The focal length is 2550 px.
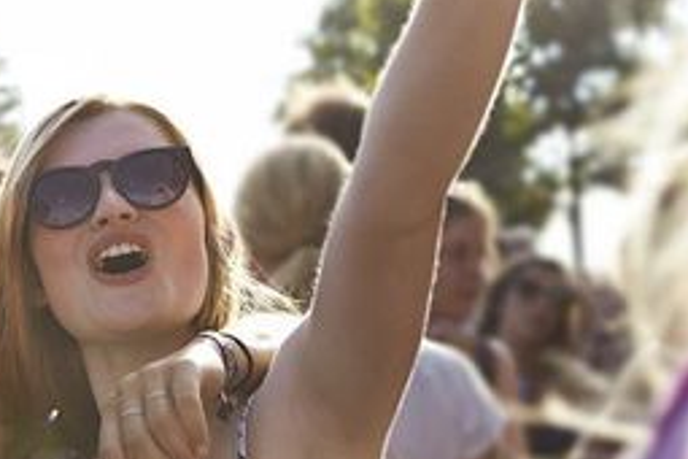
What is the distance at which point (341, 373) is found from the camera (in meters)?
2.80

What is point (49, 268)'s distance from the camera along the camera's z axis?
10.8ft

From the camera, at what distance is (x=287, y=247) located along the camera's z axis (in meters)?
4.82

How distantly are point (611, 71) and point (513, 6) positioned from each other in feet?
3.49

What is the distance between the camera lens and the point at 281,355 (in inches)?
117

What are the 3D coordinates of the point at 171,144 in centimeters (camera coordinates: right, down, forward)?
(-23, -11, 335)

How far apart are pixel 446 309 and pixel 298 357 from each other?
325 cm

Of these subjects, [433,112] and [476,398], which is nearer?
[433,112]

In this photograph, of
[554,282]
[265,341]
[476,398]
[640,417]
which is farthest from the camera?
[554,282]

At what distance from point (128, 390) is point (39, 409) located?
530 millimetres

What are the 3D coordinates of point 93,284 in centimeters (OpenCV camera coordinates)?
(-32, 7, 325)

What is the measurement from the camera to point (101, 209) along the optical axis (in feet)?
10.7

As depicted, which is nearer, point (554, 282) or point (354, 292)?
point (354, 292)

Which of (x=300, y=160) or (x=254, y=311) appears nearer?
(x=254, y=311)

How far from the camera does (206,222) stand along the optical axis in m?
3.36

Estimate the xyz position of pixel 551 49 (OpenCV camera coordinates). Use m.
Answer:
(0.36, -0.31, 4.39)

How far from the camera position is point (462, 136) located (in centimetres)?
257

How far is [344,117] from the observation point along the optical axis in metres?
5.43

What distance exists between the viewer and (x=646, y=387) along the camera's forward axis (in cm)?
157

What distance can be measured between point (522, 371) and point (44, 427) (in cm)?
474

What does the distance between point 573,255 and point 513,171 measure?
3.03m

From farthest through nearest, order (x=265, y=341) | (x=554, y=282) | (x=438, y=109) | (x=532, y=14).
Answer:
1. (x=554, y=282)
2. (x=532, y=14)
3. (x=265, y=341)
4. (x=438, y=109)

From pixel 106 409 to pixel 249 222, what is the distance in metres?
1.90
